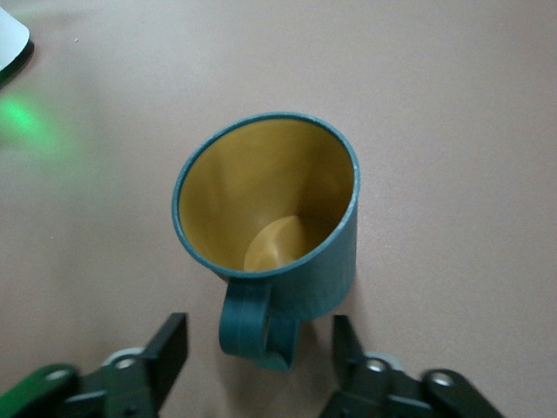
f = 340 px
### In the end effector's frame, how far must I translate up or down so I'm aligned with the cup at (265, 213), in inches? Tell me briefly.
The gripper should go 2.2 inches up.

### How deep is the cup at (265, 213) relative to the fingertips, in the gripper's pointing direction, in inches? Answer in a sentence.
In the gripper's forward direction, the gap from the tips to the cup at (265, 213) measures 2.6 inches.

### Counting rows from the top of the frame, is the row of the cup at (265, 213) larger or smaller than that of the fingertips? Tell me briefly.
The row number is smaller for the cup at (265, 213).

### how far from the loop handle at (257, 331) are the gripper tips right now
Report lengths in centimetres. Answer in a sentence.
Distance from the claw tips to the loop handle at (257, 331) is estimated at 4.4 centimetres.

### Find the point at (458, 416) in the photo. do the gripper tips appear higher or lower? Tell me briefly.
In the photo, the gripper tips appear higher than the point at (458, 416).

